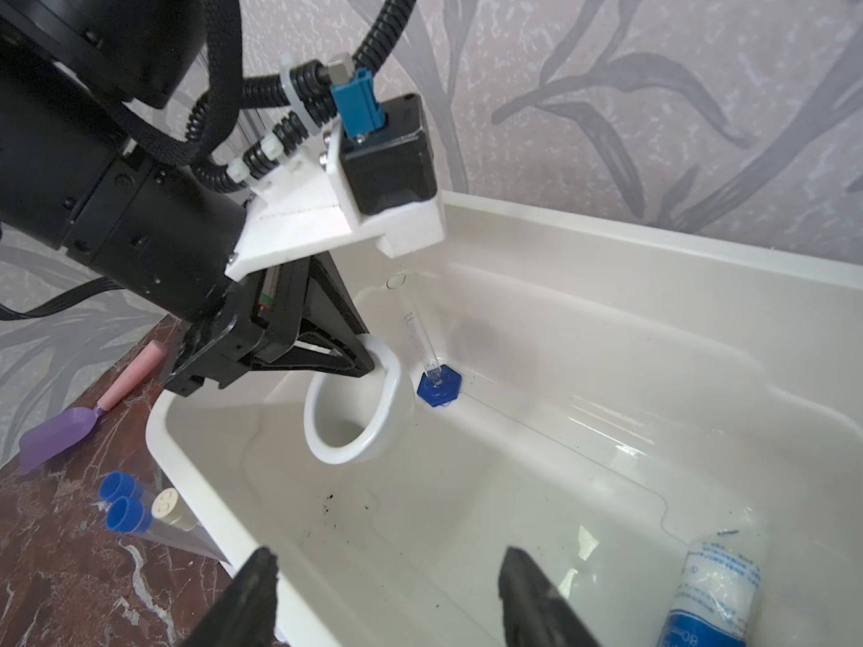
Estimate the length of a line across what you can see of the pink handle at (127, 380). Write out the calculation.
Real span ≈ 10.8 cm
Endpoints: (102, 409), (162, 344)
Span in the image = √((162 − 102)² + (409 − 344)²) = 88 px
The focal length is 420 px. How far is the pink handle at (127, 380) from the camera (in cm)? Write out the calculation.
Depth = focal length × real span ÷ span in the image = 420 × 10.8 ÷ 88 = 51.5 cm
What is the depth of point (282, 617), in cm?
15.7
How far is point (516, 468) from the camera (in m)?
0.330
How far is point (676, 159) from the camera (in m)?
0.348
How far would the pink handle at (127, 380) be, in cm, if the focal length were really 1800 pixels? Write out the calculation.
Depth = focal length × real span ÷ span in the image = 1800 × 10.8 ÷ 88 = 220.9 cm
